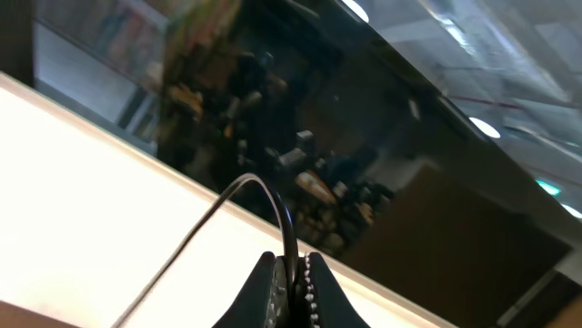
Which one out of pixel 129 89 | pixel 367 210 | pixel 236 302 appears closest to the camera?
pixel 236 302

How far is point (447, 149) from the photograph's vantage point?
5.203 ft

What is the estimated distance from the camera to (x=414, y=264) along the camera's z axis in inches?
47.20

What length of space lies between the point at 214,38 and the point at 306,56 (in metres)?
0.43

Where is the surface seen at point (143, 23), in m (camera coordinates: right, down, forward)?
(-0.633, -0.595, 1.237)

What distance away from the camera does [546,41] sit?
161.6cm

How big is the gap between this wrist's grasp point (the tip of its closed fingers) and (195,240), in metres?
0.53

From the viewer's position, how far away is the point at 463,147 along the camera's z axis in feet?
5.18

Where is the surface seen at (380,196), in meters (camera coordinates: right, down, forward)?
(0.466, 0.171, 1.575)

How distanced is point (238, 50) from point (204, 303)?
107.8 centimetres

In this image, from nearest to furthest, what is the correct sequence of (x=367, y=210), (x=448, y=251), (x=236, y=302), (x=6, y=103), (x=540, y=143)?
(x=236, y=302)
(x=6, y=103)
(x=448, y=251)
(x=367, y=210)
(x=540, y=143)

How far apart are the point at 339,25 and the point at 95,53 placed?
1.07 metres

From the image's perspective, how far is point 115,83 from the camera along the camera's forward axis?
4.237 ft

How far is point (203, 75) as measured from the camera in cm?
133.5

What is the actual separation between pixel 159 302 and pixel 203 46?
3.510 feet

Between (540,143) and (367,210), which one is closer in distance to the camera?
(367,210)

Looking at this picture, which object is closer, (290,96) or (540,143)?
(290,96)

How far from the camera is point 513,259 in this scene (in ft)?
3.40

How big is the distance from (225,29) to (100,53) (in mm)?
537

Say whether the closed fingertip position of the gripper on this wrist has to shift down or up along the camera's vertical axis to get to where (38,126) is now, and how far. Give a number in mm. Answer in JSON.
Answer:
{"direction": "up", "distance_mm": 99}

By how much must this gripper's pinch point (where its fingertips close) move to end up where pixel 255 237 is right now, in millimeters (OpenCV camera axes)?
(-74, 113, 501)

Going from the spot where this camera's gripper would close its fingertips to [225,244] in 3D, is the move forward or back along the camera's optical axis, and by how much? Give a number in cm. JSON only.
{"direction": "forward", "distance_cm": 49.5}

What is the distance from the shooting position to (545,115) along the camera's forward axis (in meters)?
1.90

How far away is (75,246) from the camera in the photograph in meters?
0.55

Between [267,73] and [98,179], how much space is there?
99.9 centimetres

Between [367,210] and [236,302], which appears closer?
[236,302]

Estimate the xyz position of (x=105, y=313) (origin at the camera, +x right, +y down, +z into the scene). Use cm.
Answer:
(-38.5, 30.6, 59.8)
